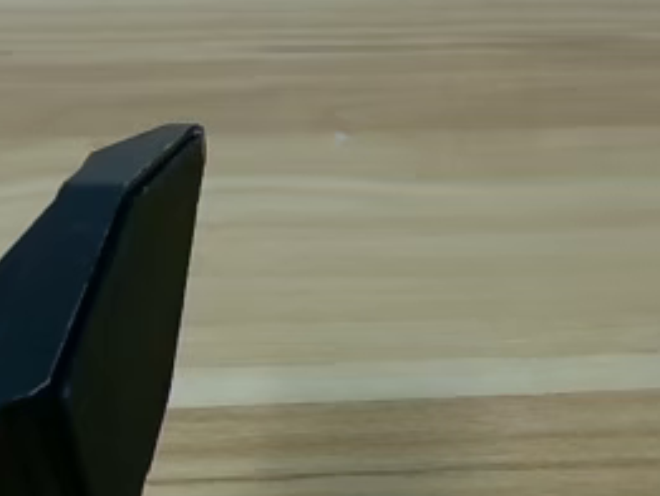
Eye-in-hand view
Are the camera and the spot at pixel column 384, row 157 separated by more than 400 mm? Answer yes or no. no
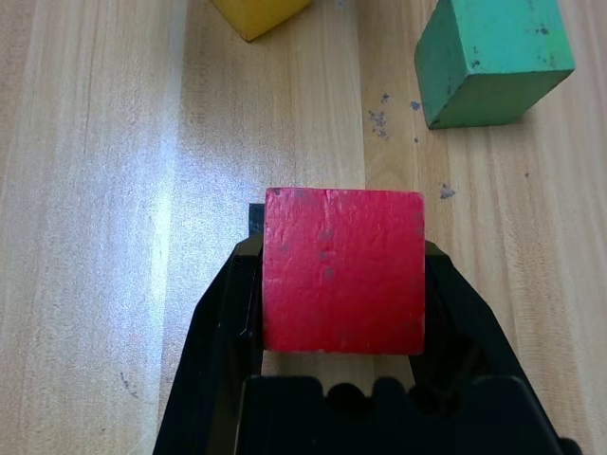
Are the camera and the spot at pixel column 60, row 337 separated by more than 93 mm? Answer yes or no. yes
